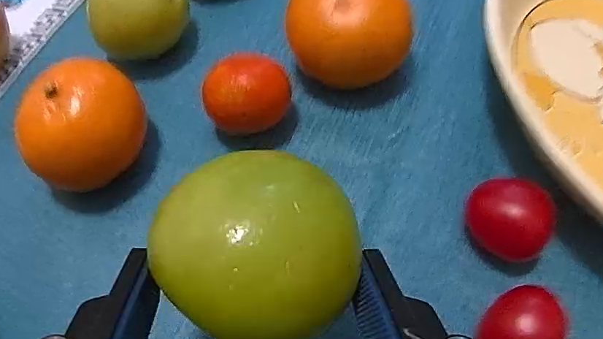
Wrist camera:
The real-world width of the green apple at (252, 245) is close to 4.7cm.
In this image, the depth of the red tomato at (508, 212) is roughly 13.5cm.
Along the camera's viewing axis, the green apple at (252, 245) is 8.9cm out.
